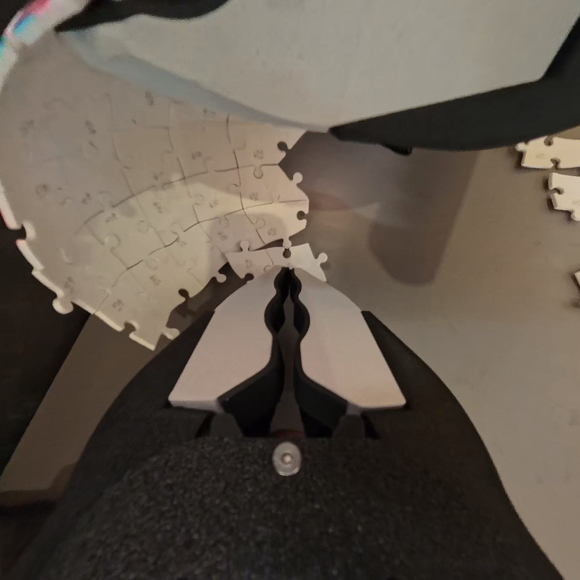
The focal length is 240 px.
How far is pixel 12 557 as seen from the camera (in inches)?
5.29

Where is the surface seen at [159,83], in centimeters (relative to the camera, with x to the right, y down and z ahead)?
(-2.6, -4.2, 4.9)

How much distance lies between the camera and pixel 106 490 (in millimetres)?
47

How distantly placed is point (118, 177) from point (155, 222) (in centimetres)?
2.4

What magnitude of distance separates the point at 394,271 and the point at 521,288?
0.227 feet

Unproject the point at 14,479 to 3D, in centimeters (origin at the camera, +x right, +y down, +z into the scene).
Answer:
(-16.2, 11.2, 14.3)

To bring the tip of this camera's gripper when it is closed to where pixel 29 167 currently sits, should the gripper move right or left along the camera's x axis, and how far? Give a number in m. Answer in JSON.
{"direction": "left", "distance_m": 0.071}

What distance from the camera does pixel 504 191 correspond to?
0.15 metres

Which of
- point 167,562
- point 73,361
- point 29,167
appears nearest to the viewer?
point 167,562

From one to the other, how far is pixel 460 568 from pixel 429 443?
0.068 feet

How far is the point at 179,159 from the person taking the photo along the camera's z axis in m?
0.12

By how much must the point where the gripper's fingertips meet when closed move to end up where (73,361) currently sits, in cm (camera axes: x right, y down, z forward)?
(-13.7, 5.6, 1.2)

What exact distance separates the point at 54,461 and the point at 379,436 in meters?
0.19

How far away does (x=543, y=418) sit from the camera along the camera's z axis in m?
0.12

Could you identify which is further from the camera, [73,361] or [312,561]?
[73,361]

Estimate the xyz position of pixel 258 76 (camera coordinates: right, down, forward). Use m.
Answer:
(-0.006, -0.040, 0.045)

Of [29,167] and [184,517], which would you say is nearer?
[184,517]

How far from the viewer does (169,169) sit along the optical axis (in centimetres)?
11.6

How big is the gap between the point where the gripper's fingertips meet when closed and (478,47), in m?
0.11

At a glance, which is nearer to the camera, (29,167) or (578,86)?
(578,86)

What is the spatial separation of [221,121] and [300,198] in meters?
0.06

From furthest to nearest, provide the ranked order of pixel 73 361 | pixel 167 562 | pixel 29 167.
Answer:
pixel 73 361 → pixel 29 167 → pixel 167 562

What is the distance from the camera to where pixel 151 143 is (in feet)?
0.34

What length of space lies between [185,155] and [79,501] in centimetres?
12.7

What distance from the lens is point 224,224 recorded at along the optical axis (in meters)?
0.14

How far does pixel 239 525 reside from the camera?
0.04 meters

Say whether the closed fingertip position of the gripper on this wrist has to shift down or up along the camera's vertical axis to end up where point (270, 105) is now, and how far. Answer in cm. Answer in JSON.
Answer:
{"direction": "up", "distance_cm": 2.7}
